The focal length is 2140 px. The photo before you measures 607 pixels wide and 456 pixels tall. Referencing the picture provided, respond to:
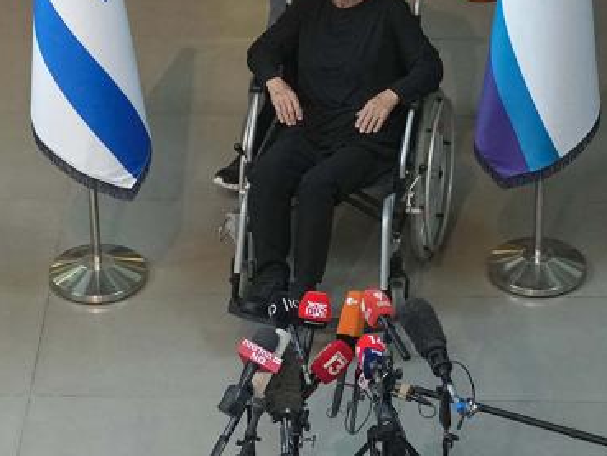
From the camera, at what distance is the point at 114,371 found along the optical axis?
19.8ft

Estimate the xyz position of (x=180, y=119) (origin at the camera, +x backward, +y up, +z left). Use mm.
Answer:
(-7096, 360, 408)

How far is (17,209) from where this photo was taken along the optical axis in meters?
6.69

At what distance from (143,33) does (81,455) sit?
221 cm

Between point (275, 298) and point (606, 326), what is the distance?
98 centimetres

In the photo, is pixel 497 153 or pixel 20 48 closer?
pixel 497 153

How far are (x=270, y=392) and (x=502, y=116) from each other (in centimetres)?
152

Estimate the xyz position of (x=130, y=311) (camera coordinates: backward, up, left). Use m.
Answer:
(-6.26, -0.24, 0.50)

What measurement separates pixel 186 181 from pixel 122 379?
1.00 m

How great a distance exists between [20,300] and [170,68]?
1330 millimetres

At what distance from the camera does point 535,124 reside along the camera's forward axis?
6046 millimetres

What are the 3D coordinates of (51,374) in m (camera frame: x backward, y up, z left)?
(-6.03, -0.41, 0.71)

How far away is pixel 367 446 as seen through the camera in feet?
16.4

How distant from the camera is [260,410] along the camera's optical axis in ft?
15.9

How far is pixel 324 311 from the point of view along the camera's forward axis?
5.07 m

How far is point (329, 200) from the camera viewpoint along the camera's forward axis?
593 cm

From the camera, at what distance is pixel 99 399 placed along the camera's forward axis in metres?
5.93

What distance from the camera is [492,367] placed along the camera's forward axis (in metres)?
5.99

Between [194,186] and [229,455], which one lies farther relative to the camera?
[194,186]

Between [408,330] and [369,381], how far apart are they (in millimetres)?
152
